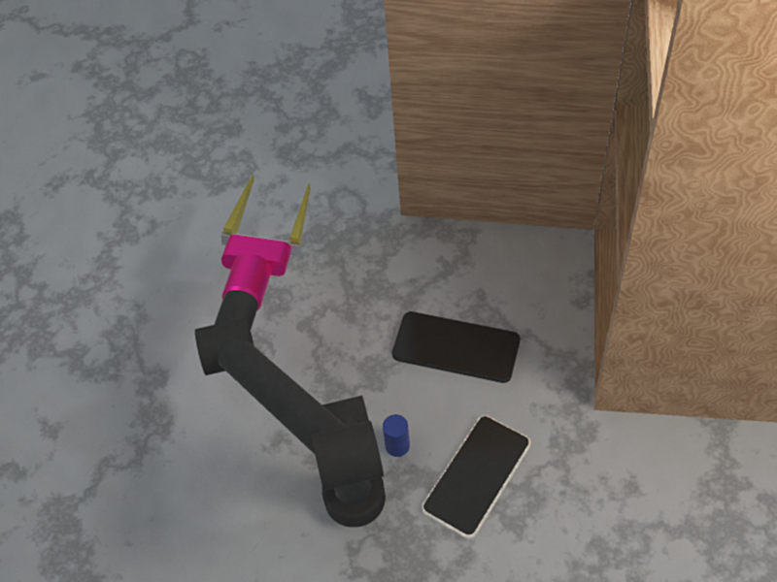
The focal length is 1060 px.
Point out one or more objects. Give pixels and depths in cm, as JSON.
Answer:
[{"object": "phone", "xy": [456, 346], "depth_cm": 137.4}]

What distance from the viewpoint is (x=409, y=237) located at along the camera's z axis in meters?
1.489

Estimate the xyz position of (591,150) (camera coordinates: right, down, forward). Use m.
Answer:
(0.256, -0.177, 1.343)

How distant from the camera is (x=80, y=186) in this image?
157.7 cm

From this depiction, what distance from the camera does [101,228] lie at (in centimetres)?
153.0

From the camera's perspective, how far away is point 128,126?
164.1 cm

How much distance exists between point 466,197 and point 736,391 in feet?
1.446

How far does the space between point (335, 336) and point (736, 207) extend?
1.953 feet

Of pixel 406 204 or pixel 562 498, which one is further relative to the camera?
pixel 406 204

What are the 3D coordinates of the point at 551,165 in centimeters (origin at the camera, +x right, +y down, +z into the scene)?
(21.0, -16.3, 137.6)

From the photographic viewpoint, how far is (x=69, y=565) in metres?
1.246

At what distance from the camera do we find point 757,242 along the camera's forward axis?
3.322 ft

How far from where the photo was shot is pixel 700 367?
121.0 centimetres

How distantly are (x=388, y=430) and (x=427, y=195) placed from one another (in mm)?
363

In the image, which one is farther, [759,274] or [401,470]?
[401,470]

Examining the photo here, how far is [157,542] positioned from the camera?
4.119 feet

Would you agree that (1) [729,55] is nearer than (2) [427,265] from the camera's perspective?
Yes

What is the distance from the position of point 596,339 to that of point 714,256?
33.7 centimetres
